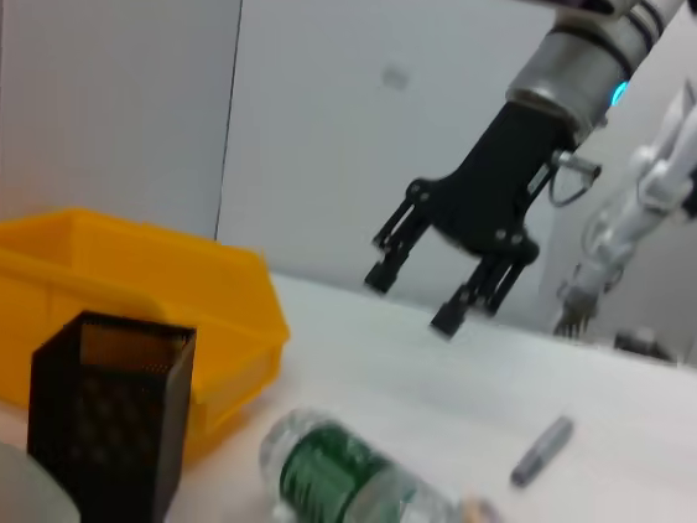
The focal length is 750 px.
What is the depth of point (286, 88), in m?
0.927
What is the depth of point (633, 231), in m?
1.894
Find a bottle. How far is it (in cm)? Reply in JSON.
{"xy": [321, 472], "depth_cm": 39.6}
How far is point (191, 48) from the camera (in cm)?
82.9
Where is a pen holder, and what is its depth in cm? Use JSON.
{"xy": [112, 374], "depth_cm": 38.5}
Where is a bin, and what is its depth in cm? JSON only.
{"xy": [30, 274], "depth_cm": 50.9}
